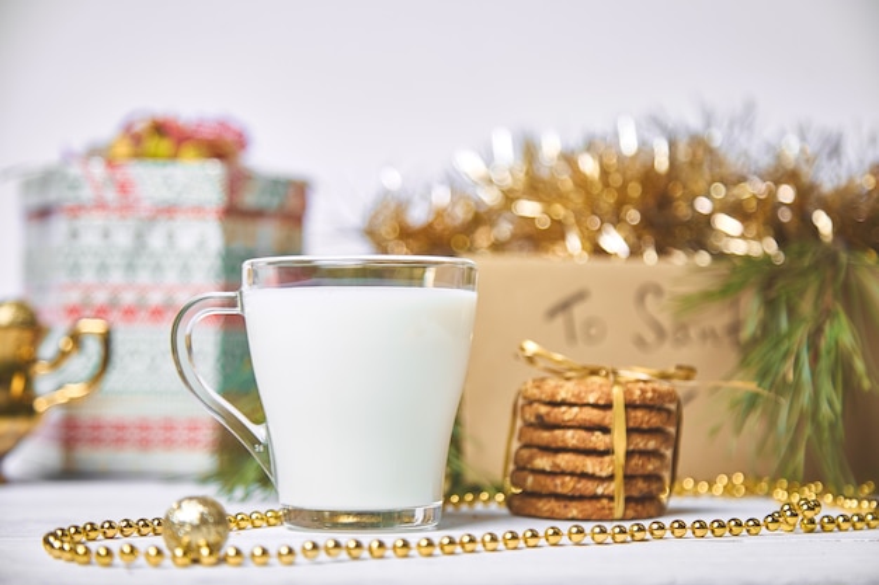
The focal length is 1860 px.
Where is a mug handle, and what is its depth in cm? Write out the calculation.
Location: (201, 386)
Edges: (188, 302), (273, 481)
Size in pixels = sqrt((273 - 188)**2 + (481 - 302)**2) = 198 px
True size ~ 7.8 cm
Distance from the camera = focal length * true size / size in pixels = 1860 * 7.8 / 198 = 73.3 cm
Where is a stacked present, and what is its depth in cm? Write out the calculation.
Location: (142, 281)
Edges: (114, 472), (181, 124)
Size in pixels = sqrt((181 - 114)**2 + (472 - 124)**2) = 354 px
True size ~ 18.1 cm
Distance from the camera = focal length * true size / size in pixels = 1860 * 18.1 / 354 = 95.1 cm
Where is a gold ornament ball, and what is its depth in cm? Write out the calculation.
Location: (195, 525)
Edges: (163, 528), (228, 522)
Size in pixels = sqrt((228 - 163)**2 + (528 - 522)**2) = 65 px
True size ~ 2.3 cm
Distance from the camera = focal length * true size / size in pixels = 1860 * 2.3 / 65 = 65.8 cm
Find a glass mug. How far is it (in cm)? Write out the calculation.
Location: (348, 382)
Edges: (318, 258), (382, 528)
Size in pixels = sqrt((382 - 318)**2 + (528 - 258)**2) = 277 px
True size ~ 10.5 cm
Distance from the camera = focal length * true size / size in pixels = 1860 * 10.5 / 277 = 70.5 cm
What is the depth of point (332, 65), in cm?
118.5
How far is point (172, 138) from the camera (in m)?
0.964
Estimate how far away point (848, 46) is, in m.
1.155
